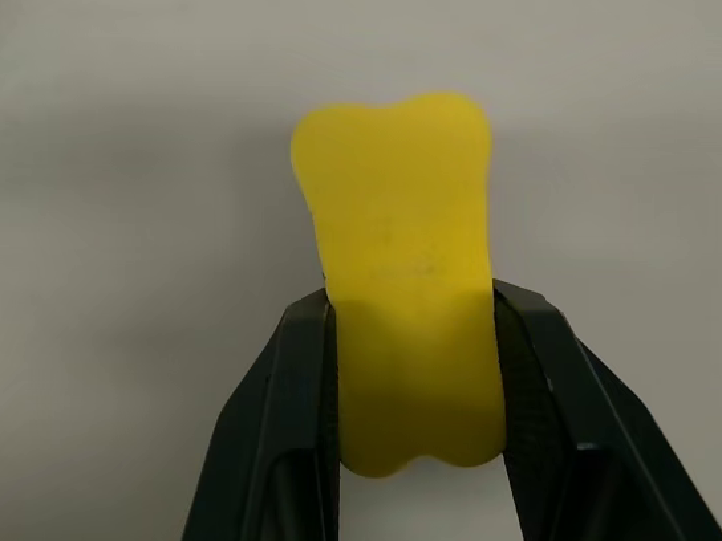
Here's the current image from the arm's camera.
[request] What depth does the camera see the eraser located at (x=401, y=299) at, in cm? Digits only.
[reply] 8.6
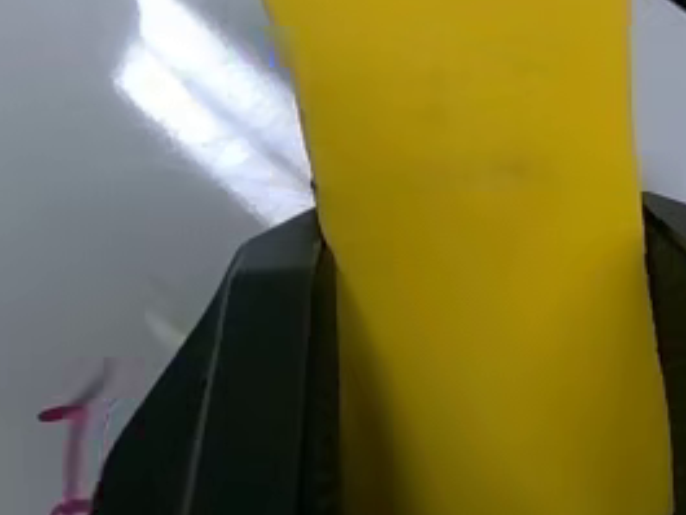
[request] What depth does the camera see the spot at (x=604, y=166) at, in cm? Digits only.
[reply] 8.9
